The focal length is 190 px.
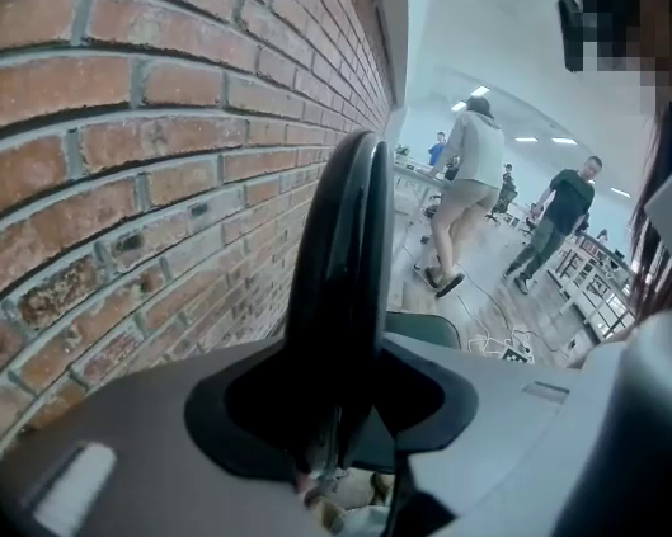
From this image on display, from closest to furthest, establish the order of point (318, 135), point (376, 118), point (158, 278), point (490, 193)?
point (158, 278)
point (318, 135)
point (490, 193)
point (376, 118)

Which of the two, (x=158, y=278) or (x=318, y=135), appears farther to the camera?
(x=318, y=135)

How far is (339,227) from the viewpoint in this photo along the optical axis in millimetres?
77

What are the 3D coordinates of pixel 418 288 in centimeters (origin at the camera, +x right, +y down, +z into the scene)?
(65.7, 17.1, 147.2)

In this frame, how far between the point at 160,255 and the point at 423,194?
106.23 inches

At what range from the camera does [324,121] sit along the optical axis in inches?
18.80

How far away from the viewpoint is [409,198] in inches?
108.09

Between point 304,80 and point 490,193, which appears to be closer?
point 304,80

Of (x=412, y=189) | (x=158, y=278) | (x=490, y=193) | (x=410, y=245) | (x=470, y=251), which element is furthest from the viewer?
(x=412, y=189)

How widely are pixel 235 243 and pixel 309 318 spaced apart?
345 mm

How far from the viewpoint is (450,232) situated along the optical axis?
4.386 ft

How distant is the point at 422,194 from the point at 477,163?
146.9cm

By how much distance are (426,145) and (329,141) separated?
4.148 meters

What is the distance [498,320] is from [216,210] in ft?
6.912

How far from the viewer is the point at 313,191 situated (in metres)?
0.639

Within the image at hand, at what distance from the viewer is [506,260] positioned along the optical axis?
2.686 metres

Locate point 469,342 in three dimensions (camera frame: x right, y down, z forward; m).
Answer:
(0.925, 0.537, 1.168)

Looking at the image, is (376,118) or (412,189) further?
(412,189)

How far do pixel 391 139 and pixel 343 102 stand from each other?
201.8cm

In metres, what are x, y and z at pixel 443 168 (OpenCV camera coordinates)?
(0.781, -0.703, 1.152)

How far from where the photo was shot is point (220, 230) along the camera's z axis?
0.300 meters

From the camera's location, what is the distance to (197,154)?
0.626 ft

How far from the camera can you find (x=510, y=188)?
12.535 ft
